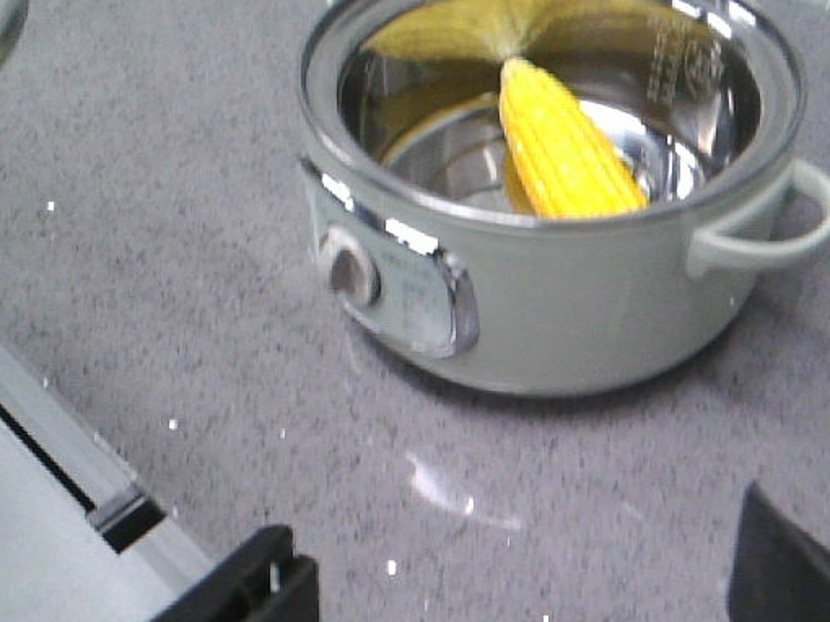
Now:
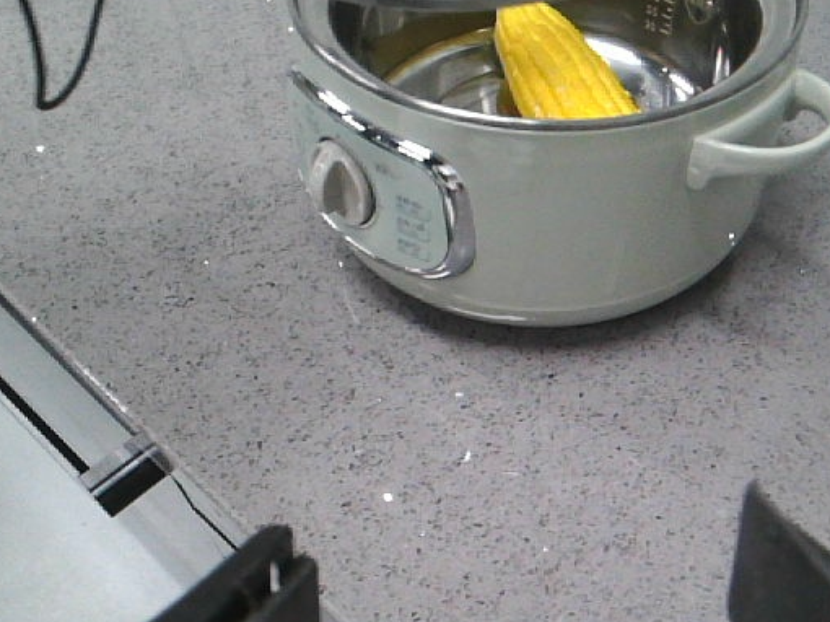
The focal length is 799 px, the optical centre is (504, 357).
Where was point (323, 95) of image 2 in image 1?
[329, 183]
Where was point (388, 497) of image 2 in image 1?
[391, 566]
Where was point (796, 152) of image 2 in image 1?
[793, 249]
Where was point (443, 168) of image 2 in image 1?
[447, 258]
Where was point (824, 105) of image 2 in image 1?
[821, 198]
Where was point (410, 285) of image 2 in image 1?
[415, 358]
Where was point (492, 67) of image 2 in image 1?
[497, 131]
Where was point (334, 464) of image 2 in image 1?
[339, 534]
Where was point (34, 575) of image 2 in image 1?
[38, 599]
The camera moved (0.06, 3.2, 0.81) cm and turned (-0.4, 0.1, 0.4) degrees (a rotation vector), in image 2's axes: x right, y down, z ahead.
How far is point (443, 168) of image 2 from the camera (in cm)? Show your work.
Match in image 1: (447, 258)
Lens distortion: small
With the camera's turn undone = (447, 258) rotated by (0.4, -0.1, -0.4) degrees = (445, 253)
Parallax in y = 253 - 168 = 85 px
Pixels from centre = 253 - 357 = -104 px
Depth = (focal length × move down - pixels from centre × move ahead) / parallax = (799 × 3.2 - (-104) × 0.81) / 85 = (2556.8 - (-84.24)) / 85 = 2641.04 / 85 = 31.1 cm
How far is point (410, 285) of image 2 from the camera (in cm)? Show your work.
Match in image 1: (415, 358)
Lens distortion: small
With the camera's turn undone = (415, 358) rotated by (0.4, -0.1, -0.4) degrees = (414, 353)
Parallax in y = 353 - 285 = 68 px
Pixels from centre = 353 - 357 = -4 px
Depth = (focal length × move down - pixels from centre × move ahead) / parallax = (799 × 3.2 - (-4) × 0.81) / 68 = (2556.8 - (-3.24)) / 68 = 2560.04 / 68 = 37.6 cm
